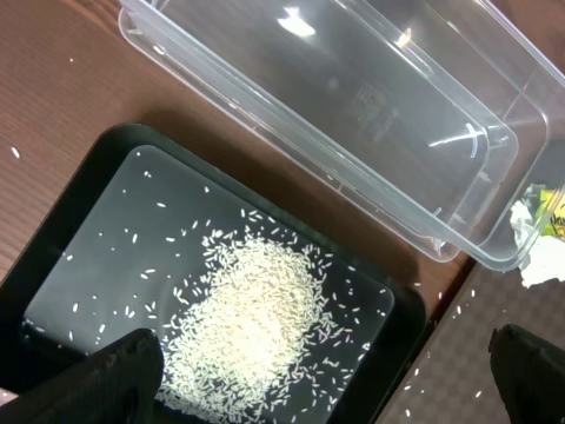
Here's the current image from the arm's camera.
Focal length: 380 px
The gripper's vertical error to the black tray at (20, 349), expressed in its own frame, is 5.1 inches down.
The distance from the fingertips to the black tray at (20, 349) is 10.9 inches.
